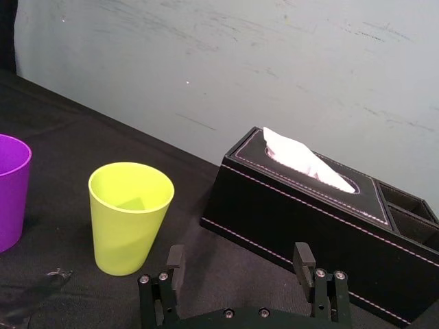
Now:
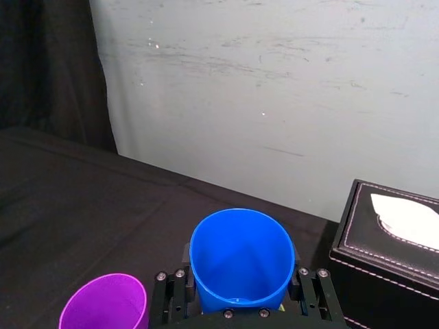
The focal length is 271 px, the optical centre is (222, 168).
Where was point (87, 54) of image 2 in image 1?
out of view
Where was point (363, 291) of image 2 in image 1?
[242, 198]
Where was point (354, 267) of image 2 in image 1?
[240, 173]
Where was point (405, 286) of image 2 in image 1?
[274, 189]
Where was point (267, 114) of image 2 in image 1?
[191, 83]
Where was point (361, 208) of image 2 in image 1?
[254, 140]
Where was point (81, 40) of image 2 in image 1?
out of view
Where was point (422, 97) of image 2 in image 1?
[317, 95]
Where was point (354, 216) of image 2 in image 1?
[248, 143]
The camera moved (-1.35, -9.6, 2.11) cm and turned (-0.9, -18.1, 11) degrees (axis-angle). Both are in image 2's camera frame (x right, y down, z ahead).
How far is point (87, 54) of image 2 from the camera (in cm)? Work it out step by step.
Same point in image 1: out of view, so can't triangulate
Depth by eye ≈ 72.5 cm
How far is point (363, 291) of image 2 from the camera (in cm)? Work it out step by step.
Same point in image 1: (242, 198)
Lens distortion: small
With the camera's turn undone = (242, 198) rotated by (0.9, 18.1, -11) degrees = (338, 183)
Parallax in y = 183 - 291 = -108 px
Pixels from centre = 183 - 168 = 15 px
Depth = (focal length · move down - pixels from centre · move ahead) / parallax = (271 · (-9.6) - 15 · 2.11) / (-108) = (-2601.6 - 31.65) / (-108) = -2633.25 / (-108) = 24.4 cm
